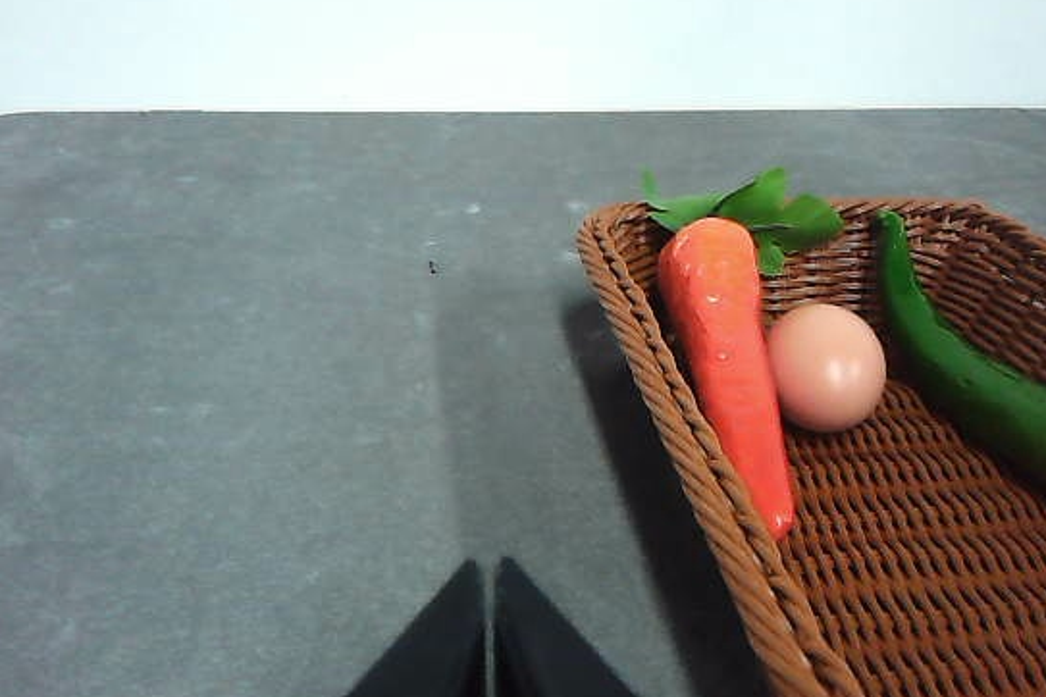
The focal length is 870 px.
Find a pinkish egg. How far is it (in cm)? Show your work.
Pixel: (827, 366)
Edges: (816, 305), (843, 430)
Span in the image = √((843 - 816)² + (430 - 305)²) = 128 px
Actual span ≈ 4.9 cm
Distance from the camera = focal length · actual span / span in the image = 870 · 4.9 / 128 = 33.3 cm
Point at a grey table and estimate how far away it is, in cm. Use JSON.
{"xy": [151, 411], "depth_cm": 35.7}
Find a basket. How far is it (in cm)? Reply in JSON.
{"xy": [939, 567], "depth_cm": 27.7}
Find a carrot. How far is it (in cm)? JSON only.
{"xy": [727, 353], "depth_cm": 31.4}
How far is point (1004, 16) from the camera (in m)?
0.728
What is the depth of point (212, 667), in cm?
25.3
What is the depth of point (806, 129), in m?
0.695
